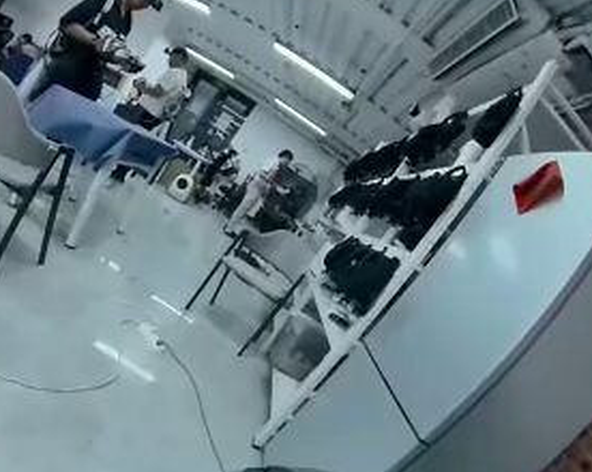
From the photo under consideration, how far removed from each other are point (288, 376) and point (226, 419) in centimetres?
44.1

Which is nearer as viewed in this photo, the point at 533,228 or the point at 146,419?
the point at 533,228

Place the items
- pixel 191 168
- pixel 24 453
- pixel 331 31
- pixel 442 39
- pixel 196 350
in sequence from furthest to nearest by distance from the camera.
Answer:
pixel 191 168
pixel 331 31
pixel 442 39
pixel 196 350
pixel 24 453

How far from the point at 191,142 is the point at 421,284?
4.80 metres

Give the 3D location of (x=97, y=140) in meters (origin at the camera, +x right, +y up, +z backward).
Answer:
(-1.014, 0.545, -1.539)

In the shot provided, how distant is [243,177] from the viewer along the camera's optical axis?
17.087 feet

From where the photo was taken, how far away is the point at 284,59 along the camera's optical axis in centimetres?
467.4

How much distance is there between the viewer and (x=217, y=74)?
517.5 cm

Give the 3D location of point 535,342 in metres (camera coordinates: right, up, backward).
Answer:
(0.537, -0.206, -0.615)

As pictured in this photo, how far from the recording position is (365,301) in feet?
3.92

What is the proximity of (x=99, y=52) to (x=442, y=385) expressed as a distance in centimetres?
238.5

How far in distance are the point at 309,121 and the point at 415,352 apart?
462.4 centimetres

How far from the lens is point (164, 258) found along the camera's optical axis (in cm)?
248.8

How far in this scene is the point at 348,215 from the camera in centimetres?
252.2

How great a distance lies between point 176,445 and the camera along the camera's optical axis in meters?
0.95

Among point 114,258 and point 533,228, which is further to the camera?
point 114,258

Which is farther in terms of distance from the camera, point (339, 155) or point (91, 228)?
point (339, 155)

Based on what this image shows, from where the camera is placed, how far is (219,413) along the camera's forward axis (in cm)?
126.3

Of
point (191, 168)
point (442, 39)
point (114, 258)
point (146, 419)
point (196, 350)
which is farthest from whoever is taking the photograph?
point (191, 168)

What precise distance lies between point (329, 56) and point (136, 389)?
4.51m

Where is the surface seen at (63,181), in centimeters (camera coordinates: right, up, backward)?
(-99.3, 28.4, -122.7)

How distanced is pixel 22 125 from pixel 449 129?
5.995 feet

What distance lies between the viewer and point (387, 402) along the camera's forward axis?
807 mm
